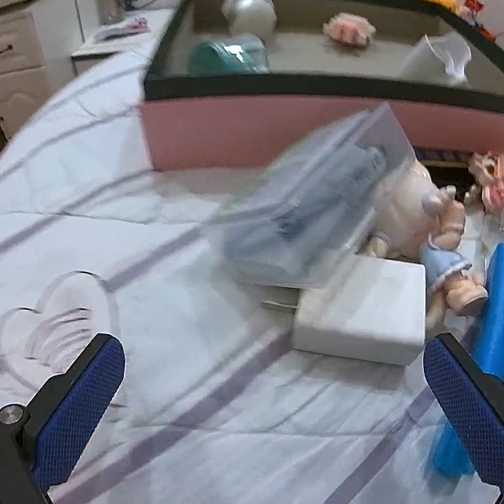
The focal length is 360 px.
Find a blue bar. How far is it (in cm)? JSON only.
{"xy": [495, 316], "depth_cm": 12.4}
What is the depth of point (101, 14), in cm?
105.9
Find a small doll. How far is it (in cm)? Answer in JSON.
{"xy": [433, 227], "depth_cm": 14.8}
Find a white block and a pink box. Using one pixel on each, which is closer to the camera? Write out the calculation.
White block: pixel (362, 310), depth ≈ 12.9 cm
Pink box: pixel (256, 127), depth ≈ 18.7 cm
Compare the depths: 12.9 < 18.7
Answer: white block
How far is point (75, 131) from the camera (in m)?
0.221
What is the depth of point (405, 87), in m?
0.173
